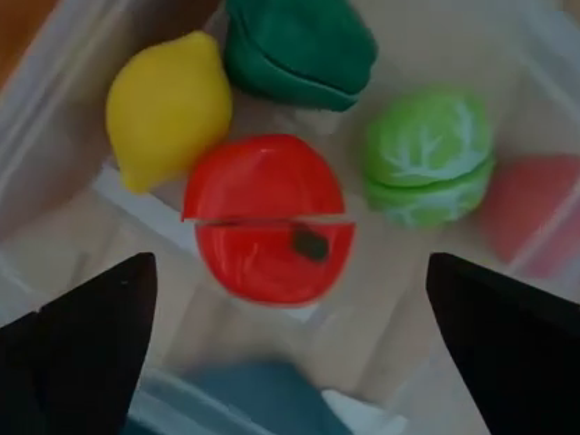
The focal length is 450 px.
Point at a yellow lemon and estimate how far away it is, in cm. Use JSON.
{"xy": [169, 106], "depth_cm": 14.6}
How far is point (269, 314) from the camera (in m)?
0.209
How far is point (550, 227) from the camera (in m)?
0.147
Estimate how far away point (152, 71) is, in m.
0.145
